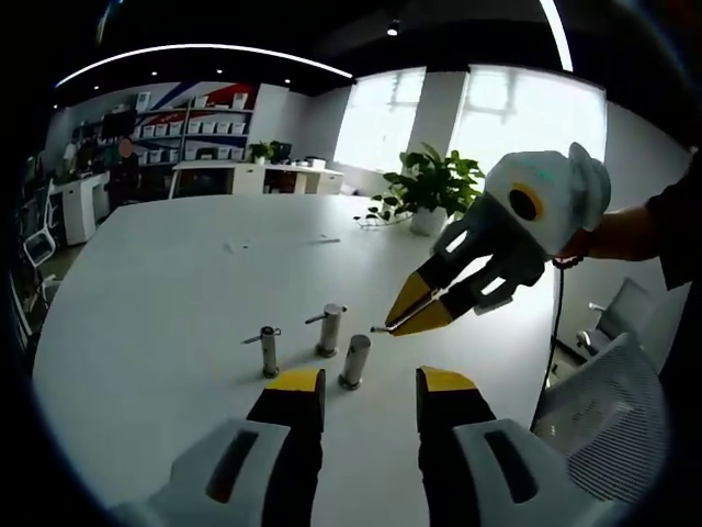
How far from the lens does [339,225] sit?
0.75 metres

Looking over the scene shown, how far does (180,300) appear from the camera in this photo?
0.856 feet

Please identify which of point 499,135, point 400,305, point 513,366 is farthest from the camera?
point 499,135

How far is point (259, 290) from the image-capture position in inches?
13.42

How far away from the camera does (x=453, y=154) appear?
2.609ft

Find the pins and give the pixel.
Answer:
(269, 349)

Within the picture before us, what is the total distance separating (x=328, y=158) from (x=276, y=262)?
14.879 ft

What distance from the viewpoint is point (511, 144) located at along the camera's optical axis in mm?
1924

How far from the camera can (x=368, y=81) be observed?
336.7 centimetres

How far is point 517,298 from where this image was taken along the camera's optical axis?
21.83 inches

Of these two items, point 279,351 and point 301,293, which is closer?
point 279,351

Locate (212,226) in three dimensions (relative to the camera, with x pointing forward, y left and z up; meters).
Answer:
(0.523, 0.414, 0.110)

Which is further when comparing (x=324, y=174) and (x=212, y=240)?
(x=324, y=174)

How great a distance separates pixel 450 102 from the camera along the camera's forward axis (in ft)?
7.49

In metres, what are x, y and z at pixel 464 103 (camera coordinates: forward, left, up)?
(2.199, -1.249, 2.060)

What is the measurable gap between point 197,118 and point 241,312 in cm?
519.6

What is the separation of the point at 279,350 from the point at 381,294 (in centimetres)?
22.1

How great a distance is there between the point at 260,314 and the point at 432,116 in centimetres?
318.3
